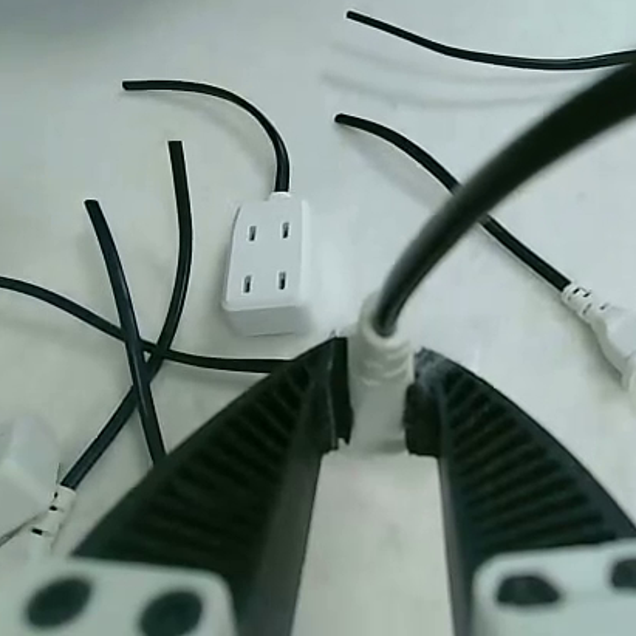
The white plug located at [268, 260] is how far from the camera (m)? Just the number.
0.236

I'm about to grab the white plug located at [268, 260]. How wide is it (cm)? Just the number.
2.8

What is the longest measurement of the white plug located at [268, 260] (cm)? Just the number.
5.0

